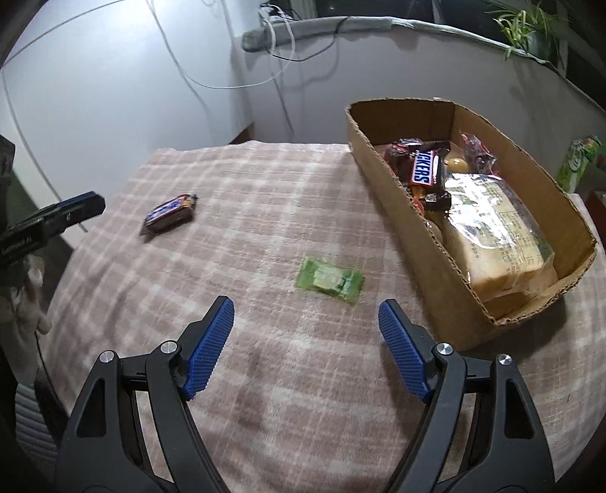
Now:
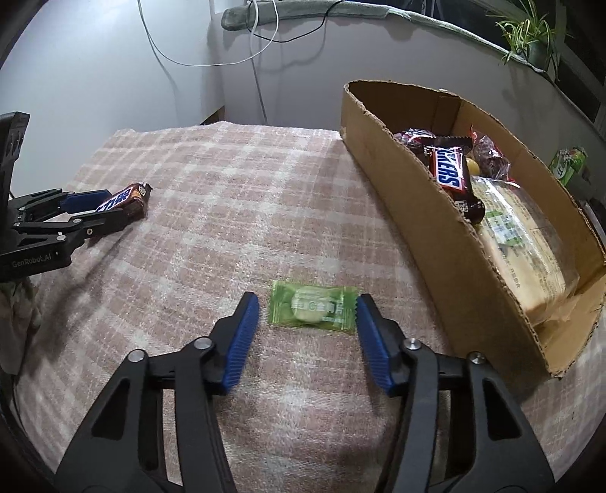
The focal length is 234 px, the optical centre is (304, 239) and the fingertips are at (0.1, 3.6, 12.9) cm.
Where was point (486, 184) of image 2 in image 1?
[464, 179]
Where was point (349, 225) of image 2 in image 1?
[350, 220]
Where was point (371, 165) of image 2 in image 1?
[369, 173]
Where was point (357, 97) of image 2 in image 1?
[354, 118]
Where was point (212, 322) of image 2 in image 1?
[246, 290]
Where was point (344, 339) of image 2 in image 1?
[341, 302]
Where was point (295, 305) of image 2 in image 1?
[316, 275]
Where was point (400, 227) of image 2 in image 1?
[392, 219]
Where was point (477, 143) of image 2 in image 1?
[467, 144]
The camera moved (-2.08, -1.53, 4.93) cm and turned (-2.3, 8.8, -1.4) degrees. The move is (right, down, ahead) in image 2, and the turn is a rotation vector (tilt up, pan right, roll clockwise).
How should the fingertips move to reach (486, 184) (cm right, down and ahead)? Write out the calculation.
In image 1: (464, 179)
Lens distortion: too large to triangulate
Depth ≈ 12.8 cm
Right of the camera ≈ 13.3 cm
Down from the camera ≈ -4.0 cm
Offset = (right, down, depth) - fingertips = (13.3, -4.0, 12.8) - (0.1, 3.6, 12.9) = (13.2, -7.6, -0.1) cm
Is that point where the fingertips would close? no
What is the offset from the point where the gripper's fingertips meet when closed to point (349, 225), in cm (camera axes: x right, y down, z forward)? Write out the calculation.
In image 1: (350, 220)
Lens distortion: small
With the camera's turn undone = (350, 220) rotated by (2.3, -8.8, 1.4) degrees = (314, 212)
Parallax in x = 314 - 349 = -35 px
Pixels from centre = 314 - 304 = 10 px
Depth = (focal length * move right - pixels from centre * move ahead) / parallax = (234 * (-2.08) - 10 * 4.93) / (-35) = (-486.72 - 49.3) / (-35) = -536.02 / (-35) = 15.3 cm
Right of the camera = (x - centre x) * depth / focal length = (349 - 304) * 15.3 / 234 = 2.9 cm
Down from the camera = (y - centre y) * depth / focal length = (225 - 239) * 15.3 / 234 = -0.9 cm
Offset = (right, down, depth) - fingertips = (2.9, -0.9, 15.3) - (0.1, 3.6, 12.9) = (2.8, -4.5, 2.4) cm
Is that point where the fingertips would close? no
